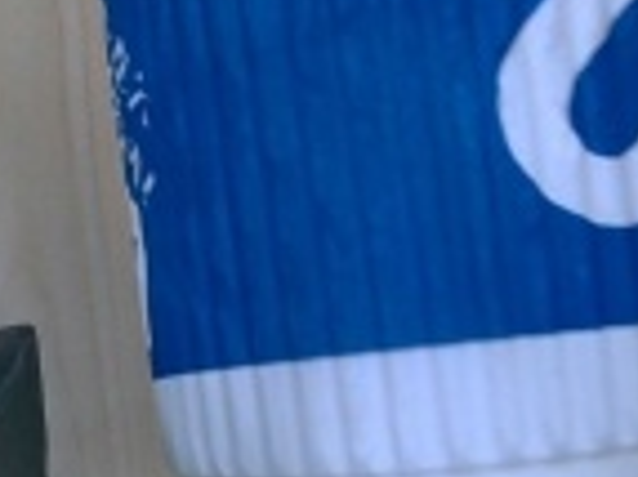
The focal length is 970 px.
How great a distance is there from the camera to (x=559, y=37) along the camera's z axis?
0.208ft

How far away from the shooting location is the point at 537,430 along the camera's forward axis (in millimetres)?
63

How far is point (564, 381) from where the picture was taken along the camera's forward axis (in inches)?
2.47

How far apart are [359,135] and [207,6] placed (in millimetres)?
15

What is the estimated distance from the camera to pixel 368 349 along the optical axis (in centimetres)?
6.3

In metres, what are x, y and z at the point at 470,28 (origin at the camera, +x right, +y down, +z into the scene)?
(0.010, -0.013, 0.063)

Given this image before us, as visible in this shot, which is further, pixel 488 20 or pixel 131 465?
pixel 131 465

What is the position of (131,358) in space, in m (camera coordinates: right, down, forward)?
(-0.035, 0.023, 0.179)

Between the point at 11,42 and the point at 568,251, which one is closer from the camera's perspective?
the point at 568,251

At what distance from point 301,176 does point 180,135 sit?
0.037 feet

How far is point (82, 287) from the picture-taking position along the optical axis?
186 mm

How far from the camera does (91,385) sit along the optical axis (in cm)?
17.6

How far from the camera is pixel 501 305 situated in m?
0.06

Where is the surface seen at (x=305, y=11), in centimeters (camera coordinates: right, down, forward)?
(-0.1, -1.5, 6.5)

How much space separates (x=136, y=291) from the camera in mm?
185

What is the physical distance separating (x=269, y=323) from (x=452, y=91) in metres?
0.02

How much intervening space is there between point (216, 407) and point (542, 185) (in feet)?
0.09

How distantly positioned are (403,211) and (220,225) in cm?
1.4

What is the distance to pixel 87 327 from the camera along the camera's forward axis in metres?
0.18

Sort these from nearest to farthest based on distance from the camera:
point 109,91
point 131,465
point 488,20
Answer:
point 488,20 → point 131,465 → point 109,91

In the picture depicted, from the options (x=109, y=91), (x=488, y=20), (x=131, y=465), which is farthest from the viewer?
(x=109, y=91)

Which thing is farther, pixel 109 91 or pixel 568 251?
pixel 109 91
